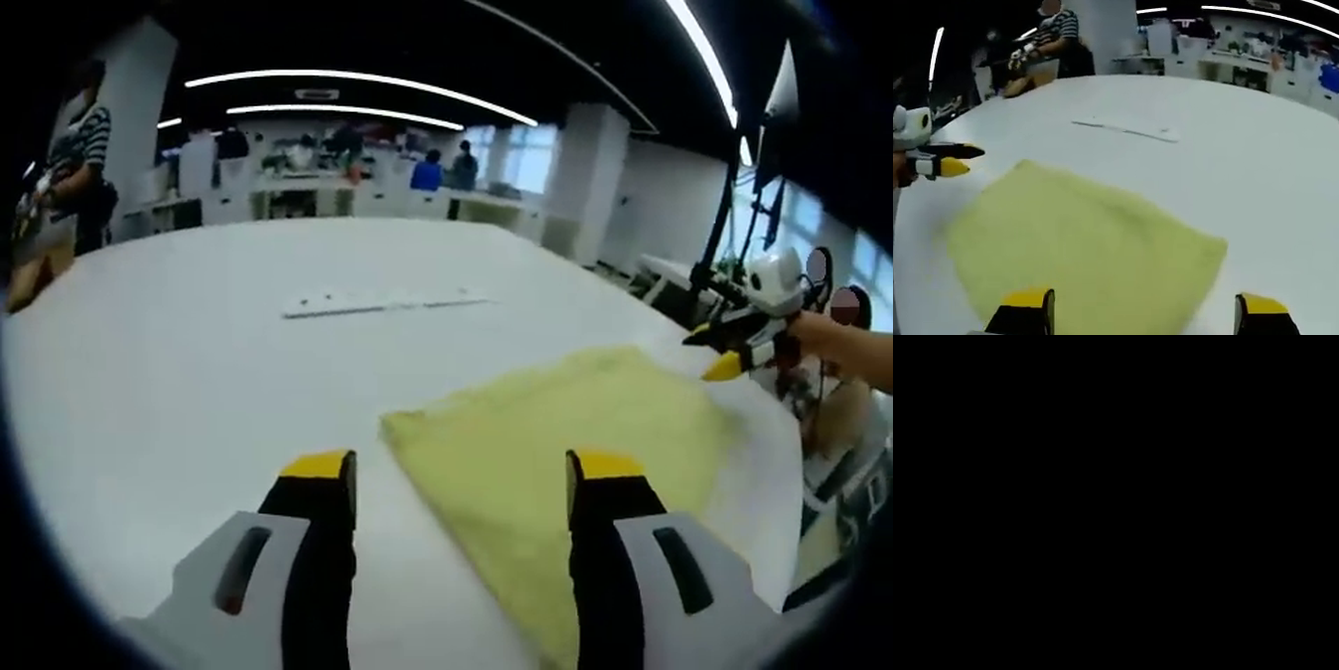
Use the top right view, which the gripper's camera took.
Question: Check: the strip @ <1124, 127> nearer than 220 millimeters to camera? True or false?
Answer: false

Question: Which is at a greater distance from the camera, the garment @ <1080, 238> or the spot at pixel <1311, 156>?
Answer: spot at pixel <1311, 156>

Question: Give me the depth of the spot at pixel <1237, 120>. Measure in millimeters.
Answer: 432

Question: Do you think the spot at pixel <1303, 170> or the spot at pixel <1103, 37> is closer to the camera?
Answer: spot at pixel <1303, 170>

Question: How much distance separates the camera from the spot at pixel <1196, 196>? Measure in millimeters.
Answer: 246

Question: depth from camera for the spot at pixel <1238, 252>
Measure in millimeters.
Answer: 169

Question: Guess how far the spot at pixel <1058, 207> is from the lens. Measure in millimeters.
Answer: 262

